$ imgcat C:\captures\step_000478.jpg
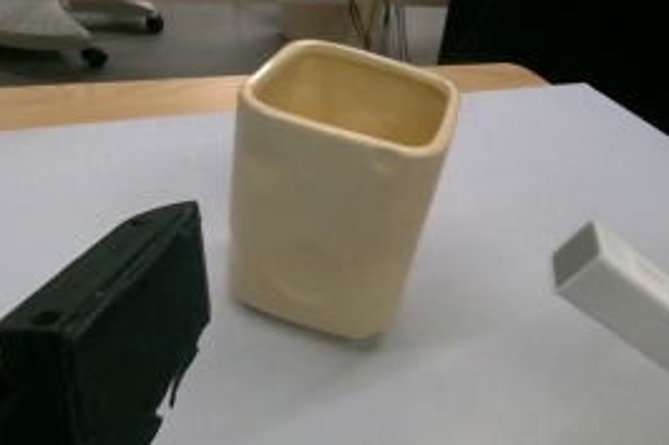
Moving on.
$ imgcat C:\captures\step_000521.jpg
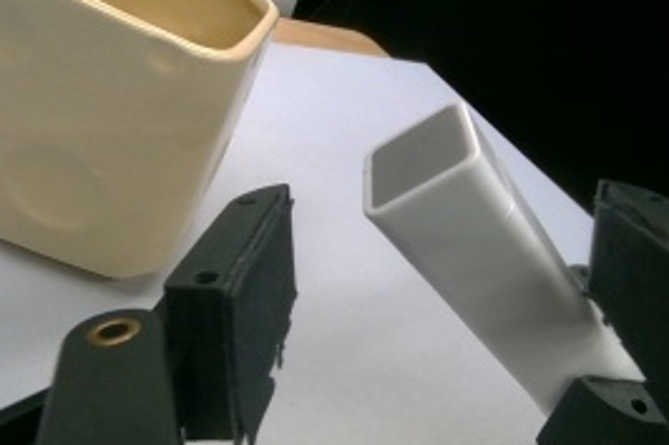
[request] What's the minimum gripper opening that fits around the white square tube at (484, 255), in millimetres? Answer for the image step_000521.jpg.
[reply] 21 millimetres
